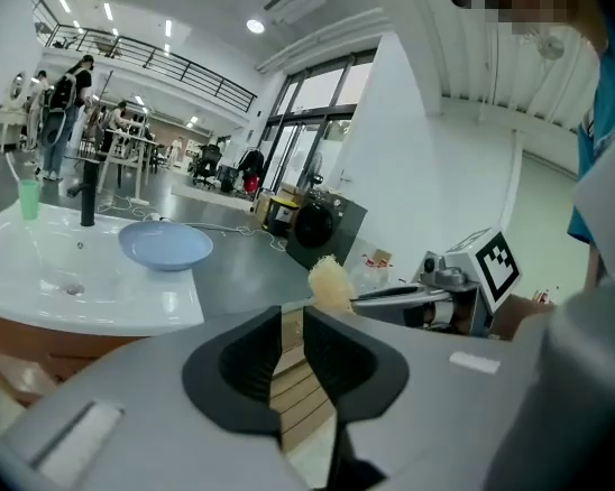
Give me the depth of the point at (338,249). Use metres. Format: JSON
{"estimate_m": 1.82}
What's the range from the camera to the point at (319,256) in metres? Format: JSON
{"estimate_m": 1.80}
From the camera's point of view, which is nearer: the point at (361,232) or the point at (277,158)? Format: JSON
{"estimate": "point at (361,232)"}
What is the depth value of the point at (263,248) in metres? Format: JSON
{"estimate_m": 1.97}
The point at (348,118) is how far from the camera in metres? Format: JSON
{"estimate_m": 2.72}
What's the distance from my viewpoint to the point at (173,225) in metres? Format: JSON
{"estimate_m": 0.43}
